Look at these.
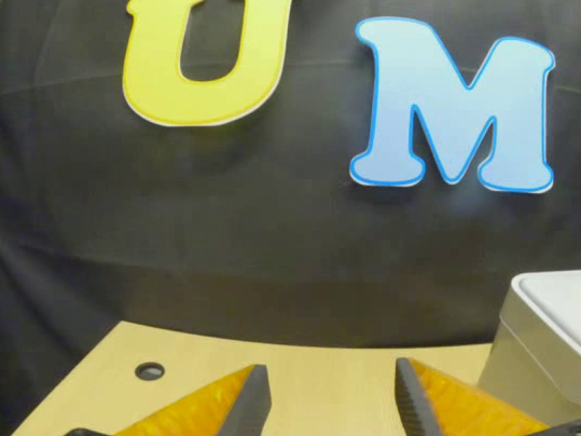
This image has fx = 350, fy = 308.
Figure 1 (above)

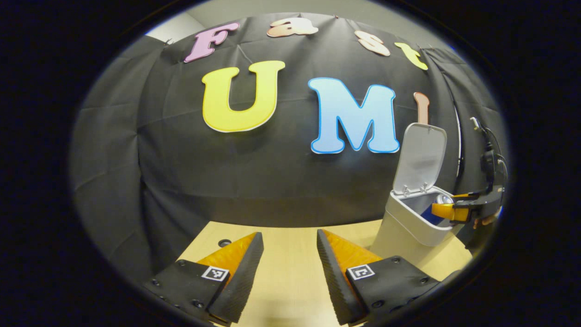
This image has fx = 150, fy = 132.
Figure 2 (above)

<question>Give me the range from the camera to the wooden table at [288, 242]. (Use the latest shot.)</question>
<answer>The distance between the lens and the wooden table at [288, 242] is 51.0 cm.</answer>
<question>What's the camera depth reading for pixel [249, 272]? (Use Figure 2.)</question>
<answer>Pixel [249, 272] appears at a camera distance of 8.3 cm.</answer>
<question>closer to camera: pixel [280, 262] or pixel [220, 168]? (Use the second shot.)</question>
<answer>Comparing pixel [280, 262] and pixel [220, 168], the smaller distance from the camera belongs to pixel [280, 262].</answer>
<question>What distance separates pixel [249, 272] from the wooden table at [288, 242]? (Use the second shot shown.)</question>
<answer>The distance separating pixel [249, 272] and the wooden table at [288, 242] is roughly 50.0 cm.</answer>
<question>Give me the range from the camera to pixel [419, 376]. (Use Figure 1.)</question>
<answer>Pixel [419, 376] has a depth from the camera of 12.5 cm.</answer>
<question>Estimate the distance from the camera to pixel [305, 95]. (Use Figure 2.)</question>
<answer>Looking through the camera, pixel [305, 95] is about 47.3 cm away.</answer>
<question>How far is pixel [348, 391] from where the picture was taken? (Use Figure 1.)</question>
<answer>The camera's distance to pixel [348, 391] comes out to 52.1 cm.</answer>
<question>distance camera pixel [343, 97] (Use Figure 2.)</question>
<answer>The scene depth at pixel [343, 97] is 45.0 cm.</answer>
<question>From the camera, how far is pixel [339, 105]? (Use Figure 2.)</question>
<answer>Pixel [339, 105] appears at a camera distance of 46.0 cm.</answer>
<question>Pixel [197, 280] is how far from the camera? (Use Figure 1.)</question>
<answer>Along the camera's viewing axis, pixel [197, 280] is 61.2 cm out.</answer>
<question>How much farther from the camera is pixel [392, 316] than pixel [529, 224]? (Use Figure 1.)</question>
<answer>Pixel [392, 316] is more remote from the camera than pixel [529, 224] by 12.3 cm.</answer>
